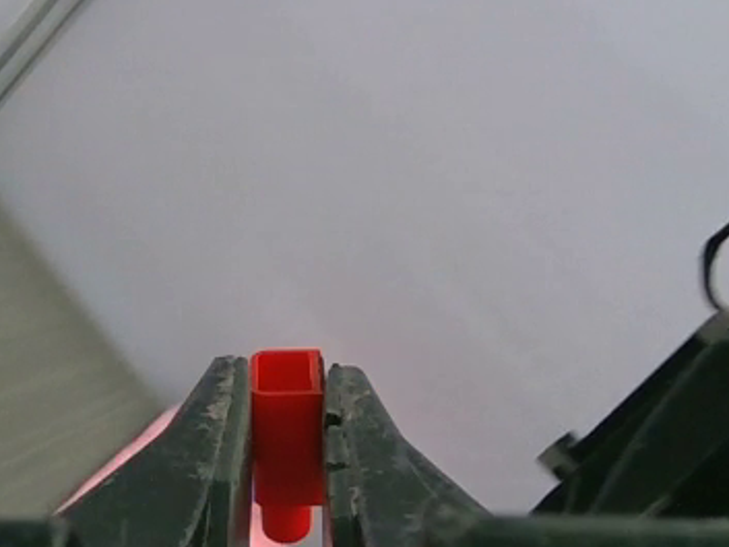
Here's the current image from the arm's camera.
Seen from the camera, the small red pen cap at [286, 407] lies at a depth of 13.8 centimetres.
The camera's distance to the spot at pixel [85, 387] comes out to 73.4 centimetres.
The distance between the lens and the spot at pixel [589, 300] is 74.5 centimetres.
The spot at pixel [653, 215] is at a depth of 72.6 centimetres.
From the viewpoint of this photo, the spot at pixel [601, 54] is 72.4 centimetres away.
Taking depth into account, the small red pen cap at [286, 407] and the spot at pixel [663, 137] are 64.2 centimetres apart.
